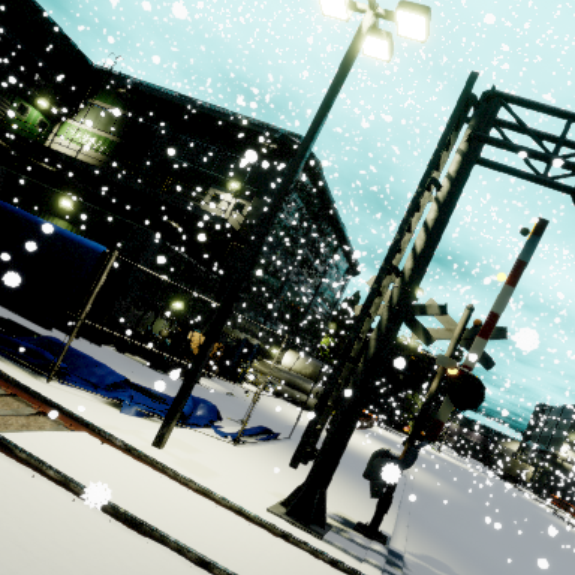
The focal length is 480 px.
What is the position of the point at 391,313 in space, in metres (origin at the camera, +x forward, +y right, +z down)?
(8.65, 1.94, 0.49)

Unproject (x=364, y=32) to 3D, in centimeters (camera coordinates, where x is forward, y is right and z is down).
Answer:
(1020, 164, -517)

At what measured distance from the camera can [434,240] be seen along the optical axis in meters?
8.86

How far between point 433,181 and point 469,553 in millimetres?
10331

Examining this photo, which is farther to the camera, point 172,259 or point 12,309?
point 172,259

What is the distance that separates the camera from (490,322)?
9597 mm

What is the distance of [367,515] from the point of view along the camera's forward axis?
34.8 ft

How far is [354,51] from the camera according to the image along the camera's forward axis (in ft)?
33.3

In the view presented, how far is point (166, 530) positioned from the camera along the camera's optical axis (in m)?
5.77

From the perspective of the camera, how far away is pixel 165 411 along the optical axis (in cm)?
1274

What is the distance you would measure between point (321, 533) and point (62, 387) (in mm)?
6720

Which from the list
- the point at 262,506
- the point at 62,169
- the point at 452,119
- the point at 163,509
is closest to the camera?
the point at 163,509

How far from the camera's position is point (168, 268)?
23.3 m

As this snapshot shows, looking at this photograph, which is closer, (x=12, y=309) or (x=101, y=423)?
(x=101, y=423)

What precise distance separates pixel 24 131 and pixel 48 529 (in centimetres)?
3122

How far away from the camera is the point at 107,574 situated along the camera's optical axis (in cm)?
441

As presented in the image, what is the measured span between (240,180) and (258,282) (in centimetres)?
652

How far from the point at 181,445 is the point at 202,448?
24.5 inches

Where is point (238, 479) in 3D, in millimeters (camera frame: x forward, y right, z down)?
(9142, -912, 3743)

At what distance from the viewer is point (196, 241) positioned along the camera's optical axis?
2988 cm

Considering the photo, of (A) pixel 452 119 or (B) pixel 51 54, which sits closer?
(A) pixel 452 119

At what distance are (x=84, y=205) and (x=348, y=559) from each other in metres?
19.6

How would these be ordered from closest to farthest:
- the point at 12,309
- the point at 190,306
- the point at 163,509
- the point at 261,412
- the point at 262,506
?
the point at 163,509
the point at 262,506
the point at 12,309
the point at 261,412
the point at 190,306
